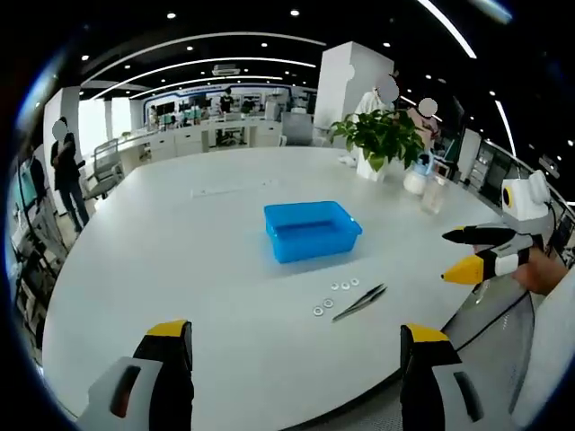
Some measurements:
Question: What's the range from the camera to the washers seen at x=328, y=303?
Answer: 279 mm

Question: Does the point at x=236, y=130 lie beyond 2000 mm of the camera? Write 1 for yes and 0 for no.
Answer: 1

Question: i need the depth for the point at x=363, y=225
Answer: 464 mm

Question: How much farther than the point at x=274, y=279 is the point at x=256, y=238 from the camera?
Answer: 80 mm

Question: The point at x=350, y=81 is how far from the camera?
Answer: 2161 mm

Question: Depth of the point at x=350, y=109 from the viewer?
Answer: 2486 mm

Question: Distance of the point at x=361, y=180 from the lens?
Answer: 743 mm

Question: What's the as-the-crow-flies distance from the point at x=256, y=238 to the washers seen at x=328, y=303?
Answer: 199 mm

